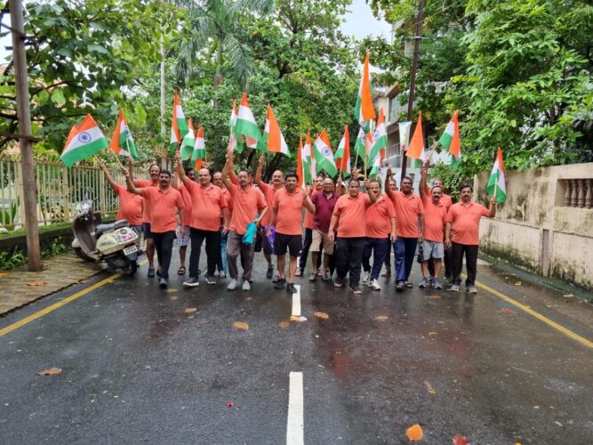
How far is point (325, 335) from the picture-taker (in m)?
4.96

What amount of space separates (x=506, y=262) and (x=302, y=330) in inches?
283

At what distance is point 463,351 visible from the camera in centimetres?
455

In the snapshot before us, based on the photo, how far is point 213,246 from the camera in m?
7.36

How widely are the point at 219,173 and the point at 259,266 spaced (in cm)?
209

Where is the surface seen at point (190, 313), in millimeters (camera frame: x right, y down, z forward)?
(-1312, 1130, 5645)

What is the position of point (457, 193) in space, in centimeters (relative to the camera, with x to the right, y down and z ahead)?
(507, -91, 1434)

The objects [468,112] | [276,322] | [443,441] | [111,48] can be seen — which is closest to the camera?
[443,441]

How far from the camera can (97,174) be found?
38.6 ft

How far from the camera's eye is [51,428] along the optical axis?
9.74 ft

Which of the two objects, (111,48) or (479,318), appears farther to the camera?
(111,48)

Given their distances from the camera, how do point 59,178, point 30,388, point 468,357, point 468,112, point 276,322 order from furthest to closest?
point 468,112, point 59,178, point 276,322, point 468,357, point 30,388

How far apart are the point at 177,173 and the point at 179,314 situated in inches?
99.4

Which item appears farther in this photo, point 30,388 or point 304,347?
point 304,347

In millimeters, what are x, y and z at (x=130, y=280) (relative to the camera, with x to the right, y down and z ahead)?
(-2743, 961, 7512)

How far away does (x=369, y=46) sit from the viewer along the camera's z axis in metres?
16.5

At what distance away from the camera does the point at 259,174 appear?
24.0 feet

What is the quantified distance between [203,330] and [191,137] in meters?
4.49

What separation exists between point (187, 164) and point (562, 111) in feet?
70.0

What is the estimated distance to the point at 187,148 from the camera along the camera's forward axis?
8516 mm

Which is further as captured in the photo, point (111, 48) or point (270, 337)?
point (111, 48)

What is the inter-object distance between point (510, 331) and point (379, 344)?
5.80 ft

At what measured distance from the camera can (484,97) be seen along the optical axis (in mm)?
10391
